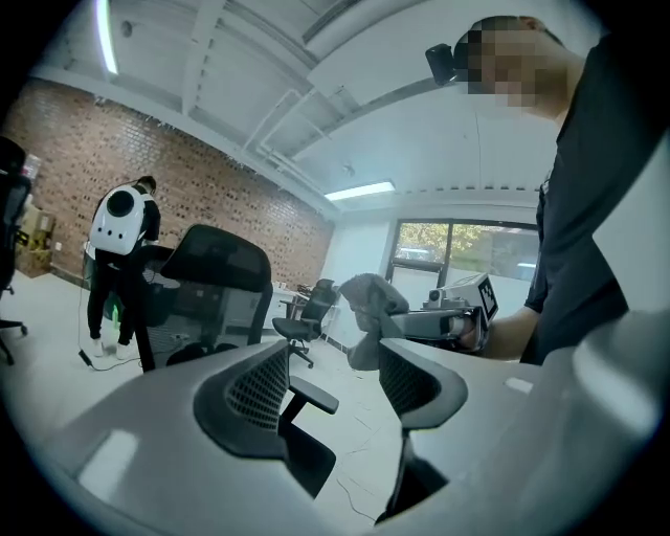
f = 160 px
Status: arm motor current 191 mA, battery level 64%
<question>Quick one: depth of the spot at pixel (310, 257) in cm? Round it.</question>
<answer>331 centimeters</answer>
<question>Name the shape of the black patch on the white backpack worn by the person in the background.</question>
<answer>Round</answer>
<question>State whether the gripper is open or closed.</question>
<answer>Open</answer>
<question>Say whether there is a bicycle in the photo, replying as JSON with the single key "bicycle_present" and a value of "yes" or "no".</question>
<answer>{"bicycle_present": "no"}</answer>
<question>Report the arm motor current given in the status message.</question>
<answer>191 mA</answer>
